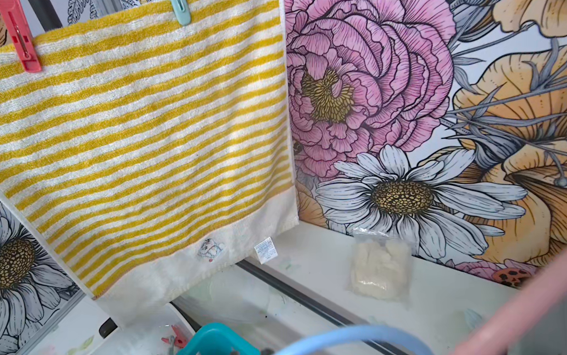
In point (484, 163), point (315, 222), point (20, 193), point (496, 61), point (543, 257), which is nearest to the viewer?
point (20, 193)

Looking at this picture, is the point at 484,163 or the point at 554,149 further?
the point at 484,163

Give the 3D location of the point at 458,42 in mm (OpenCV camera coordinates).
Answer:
(217, -157, 401)

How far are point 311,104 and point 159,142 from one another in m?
0.31

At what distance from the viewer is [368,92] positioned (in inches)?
19.01

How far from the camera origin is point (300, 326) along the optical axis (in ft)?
1.66

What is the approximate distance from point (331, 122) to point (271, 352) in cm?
48.7

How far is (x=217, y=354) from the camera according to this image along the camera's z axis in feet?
1.37

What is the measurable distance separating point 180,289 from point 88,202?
0.20 m

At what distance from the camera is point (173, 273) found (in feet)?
1.32

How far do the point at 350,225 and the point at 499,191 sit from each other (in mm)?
272

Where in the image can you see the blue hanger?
(341, 333)

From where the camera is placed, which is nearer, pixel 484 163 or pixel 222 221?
pixel 222 221

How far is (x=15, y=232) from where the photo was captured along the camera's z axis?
0.49 m

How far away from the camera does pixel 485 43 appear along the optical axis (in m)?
0.39

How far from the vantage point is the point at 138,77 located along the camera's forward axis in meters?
0.27

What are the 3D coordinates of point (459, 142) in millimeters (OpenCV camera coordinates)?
(261, -45, 464)

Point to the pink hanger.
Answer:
(504, 331)

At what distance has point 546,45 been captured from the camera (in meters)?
0.37
